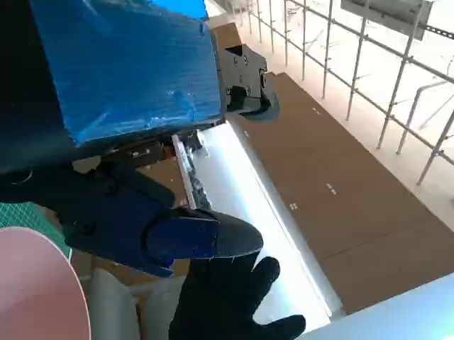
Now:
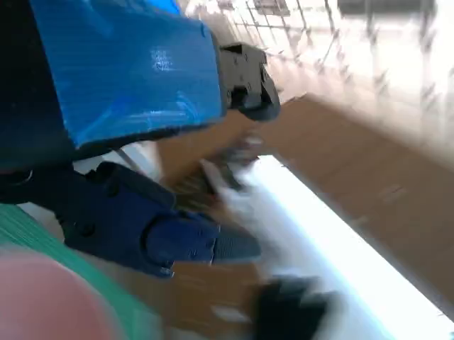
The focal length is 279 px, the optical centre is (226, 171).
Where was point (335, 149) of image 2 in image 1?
[300, 134]
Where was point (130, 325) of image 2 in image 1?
hidden
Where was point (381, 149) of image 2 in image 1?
[341, 144]
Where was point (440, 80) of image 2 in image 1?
[408, 94]
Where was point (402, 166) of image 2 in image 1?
[354, 165]
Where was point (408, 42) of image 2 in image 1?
[393, 49]
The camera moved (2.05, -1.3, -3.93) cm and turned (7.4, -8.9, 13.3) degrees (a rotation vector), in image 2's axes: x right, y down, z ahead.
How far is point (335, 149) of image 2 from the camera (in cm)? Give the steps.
Same point in image 1: (300, 134)
Lens distortion: small
With the camera's turn undone = (300, 134) rotated by (-7.4, 8.9, -13.3) degrees = (340, 147)
Disparity in x = 340 - 335 = 5 px, too small to triangulate
Estimated depth: about 252.1 cm
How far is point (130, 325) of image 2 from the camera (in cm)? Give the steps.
Same point in image 1: hidden, so can't triangulate
Estimated depth: about 50.5 cm
